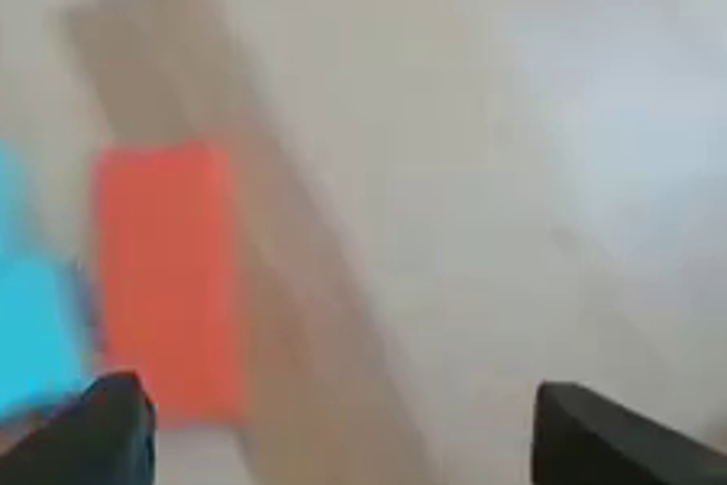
What length does the orange bar have?

6.2 cm

narrower than 2.1 cm, the orange bar? Answer yes or no.

no

Looking at this photo, what's the depth of the orange bar?

22.9 cm

